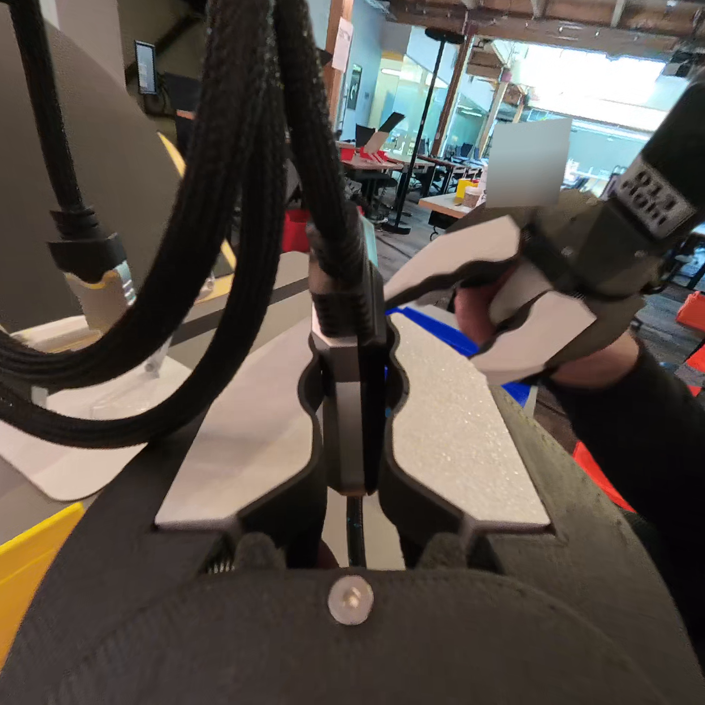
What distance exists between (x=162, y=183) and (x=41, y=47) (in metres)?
0.364

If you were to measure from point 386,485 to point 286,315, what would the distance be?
0.718 metres

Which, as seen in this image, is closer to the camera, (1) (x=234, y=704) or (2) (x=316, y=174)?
(1) (x=234, y=704)

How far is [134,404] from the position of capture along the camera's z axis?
0.476 meters

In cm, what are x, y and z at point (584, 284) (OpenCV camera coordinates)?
(12.3, -3.6, 19.1)

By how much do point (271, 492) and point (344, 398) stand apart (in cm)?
3.9

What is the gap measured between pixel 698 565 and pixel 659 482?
12.4cm

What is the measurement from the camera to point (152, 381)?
0.522 m

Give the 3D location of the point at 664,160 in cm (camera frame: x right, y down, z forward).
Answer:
(14.3, -8.8, 16.4)

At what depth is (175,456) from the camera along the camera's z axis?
0.244 feet

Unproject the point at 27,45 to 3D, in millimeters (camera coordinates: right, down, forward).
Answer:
(-108, -102, 119)

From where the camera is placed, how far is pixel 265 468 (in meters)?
0.072

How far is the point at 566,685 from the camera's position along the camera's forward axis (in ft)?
0.138

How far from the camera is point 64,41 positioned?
1.490 ft

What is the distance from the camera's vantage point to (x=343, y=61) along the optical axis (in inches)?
162.49

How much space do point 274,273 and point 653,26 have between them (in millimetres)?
7790

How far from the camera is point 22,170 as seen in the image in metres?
0.341

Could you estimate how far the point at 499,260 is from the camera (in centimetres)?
19.5

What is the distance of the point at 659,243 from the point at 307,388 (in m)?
0.215
